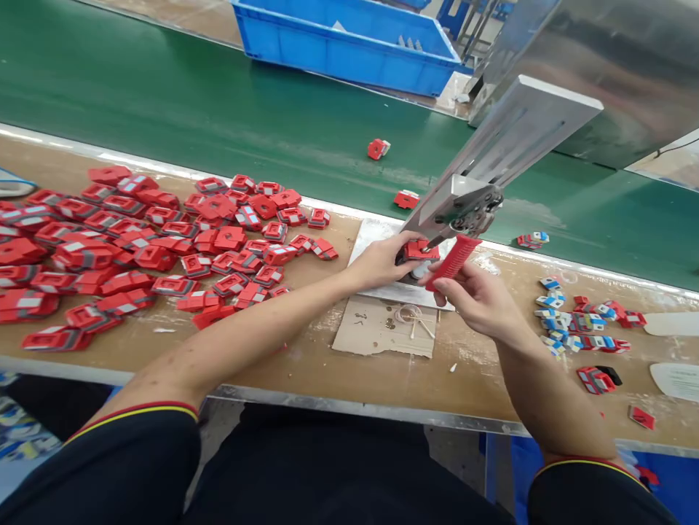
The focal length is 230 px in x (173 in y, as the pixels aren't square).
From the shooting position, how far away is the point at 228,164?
0.49 m

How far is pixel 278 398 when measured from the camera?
1.019 feet

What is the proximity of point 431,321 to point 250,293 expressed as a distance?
285 mm

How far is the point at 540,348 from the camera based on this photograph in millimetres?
210

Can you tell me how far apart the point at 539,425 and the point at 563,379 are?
92 millimetres

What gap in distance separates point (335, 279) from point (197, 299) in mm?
185

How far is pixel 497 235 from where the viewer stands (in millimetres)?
503

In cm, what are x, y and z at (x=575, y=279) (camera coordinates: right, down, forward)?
(46.2, 4.5, 41.9)

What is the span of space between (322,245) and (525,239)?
448 mm

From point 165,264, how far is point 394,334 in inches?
14.31

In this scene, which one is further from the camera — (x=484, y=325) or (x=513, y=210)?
(x=513, y=210)

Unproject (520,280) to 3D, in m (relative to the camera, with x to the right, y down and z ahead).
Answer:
(0.349, 0.050, 0.430)

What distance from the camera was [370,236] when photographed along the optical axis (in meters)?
0.41

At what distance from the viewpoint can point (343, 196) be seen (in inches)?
20.02

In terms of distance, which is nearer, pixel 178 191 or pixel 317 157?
pixel 178 191

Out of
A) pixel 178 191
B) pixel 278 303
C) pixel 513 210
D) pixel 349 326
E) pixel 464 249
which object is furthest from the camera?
pixel 513 210

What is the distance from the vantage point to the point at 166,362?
223 millimetres

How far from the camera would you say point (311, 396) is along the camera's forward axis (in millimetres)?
313

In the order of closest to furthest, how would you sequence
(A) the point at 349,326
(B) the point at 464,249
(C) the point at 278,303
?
(B) the point at 464,249 < (C) the point at 278,303 < (A) the point at 349,326

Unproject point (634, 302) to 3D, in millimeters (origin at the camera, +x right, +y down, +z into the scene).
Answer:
(647, 120, 451)

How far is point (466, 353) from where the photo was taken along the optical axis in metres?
0.35

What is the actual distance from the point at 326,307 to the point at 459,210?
21.8 centimetres

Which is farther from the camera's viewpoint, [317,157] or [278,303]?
[317,157]
